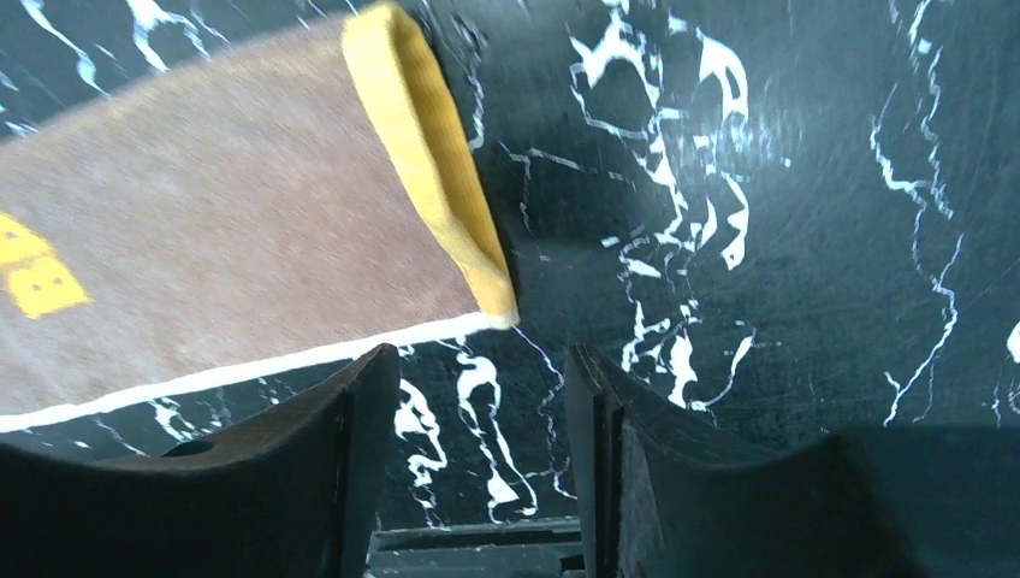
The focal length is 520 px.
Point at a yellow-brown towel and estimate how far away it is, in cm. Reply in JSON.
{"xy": [249, 231], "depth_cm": 21.4}
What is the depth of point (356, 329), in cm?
23.1
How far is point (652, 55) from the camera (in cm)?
16.1
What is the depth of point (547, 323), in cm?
21.5
